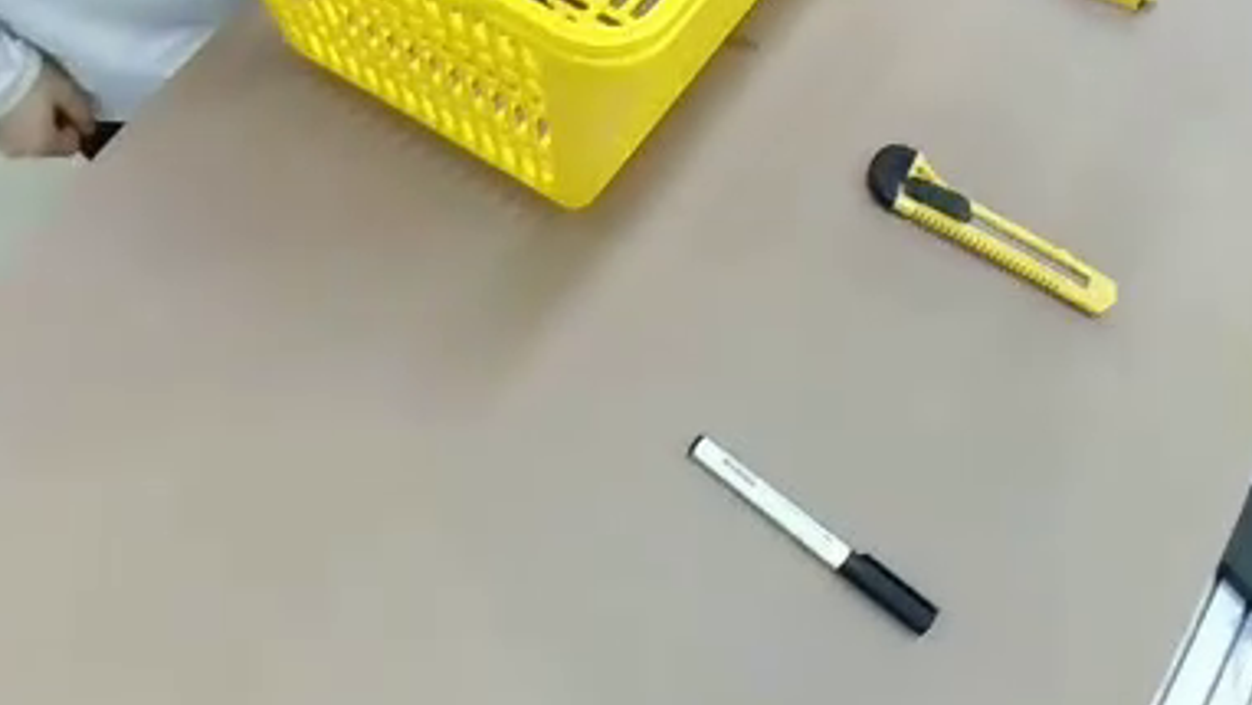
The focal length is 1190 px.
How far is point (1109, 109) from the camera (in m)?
0.615
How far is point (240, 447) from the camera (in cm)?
53.5
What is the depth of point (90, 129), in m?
0.792
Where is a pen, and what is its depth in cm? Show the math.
Location: (706, 450)
Edge pixels: (696, 440), (931, 624)
Apparent size = sqrt((931 - 696)^2 + (624 - 440)^2) = 298 px
Real size ≈ 13.6 cm
Depth = focal length * real size / apparent size = 1190 * 13.6 / 298 = 54.3 cm
